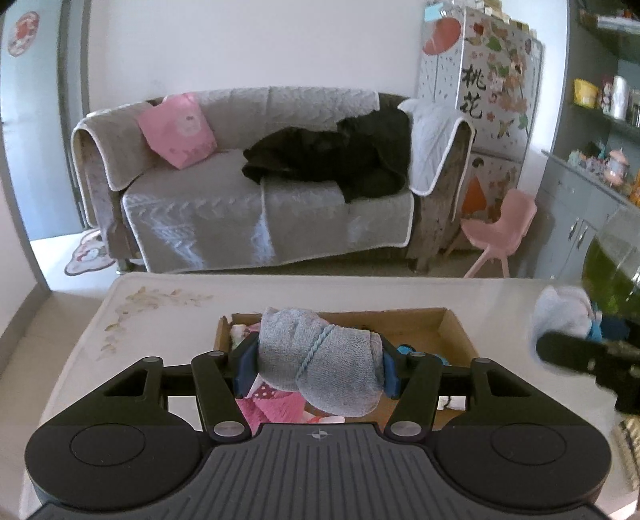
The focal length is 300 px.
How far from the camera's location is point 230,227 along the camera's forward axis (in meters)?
1.096

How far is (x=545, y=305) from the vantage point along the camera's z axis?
145 millimetres

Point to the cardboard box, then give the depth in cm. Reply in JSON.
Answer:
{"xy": [452, 324], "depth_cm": 40.2}

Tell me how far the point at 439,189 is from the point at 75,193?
2.103m

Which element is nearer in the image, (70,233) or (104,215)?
(104,215)

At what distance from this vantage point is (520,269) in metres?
1.323

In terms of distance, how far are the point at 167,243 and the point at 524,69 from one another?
1.831 meters

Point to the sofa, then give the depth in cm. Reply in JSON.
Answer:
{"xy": [248, 192], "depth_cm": 106.9}

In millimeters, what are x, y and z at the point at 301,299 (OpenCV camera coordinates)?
(-30, 44, 488)

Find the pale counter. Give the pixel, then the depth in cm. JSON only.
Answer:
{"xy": [160, 316], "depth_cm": 42.9}

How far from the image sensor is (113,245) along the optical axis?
3.694ft

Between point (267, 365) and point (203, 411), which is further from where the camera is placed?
point (267, 365)

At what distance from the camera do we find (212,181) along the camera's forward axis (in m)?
1.107

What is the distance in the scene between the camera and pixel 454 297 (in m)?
0.514

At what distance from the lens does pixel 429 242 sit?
4.111ft

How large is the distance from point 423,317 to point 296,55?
1.526 m

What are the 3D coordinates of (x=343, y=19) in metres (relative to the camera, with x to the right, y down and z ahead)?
(0.129, -1.366, 1.179)

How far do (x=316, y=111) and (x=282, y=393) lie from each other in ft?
4.721

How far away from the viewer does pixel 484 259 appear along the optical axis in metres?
1.175

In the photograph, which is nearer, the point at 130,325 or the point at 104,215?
the point at 130,325
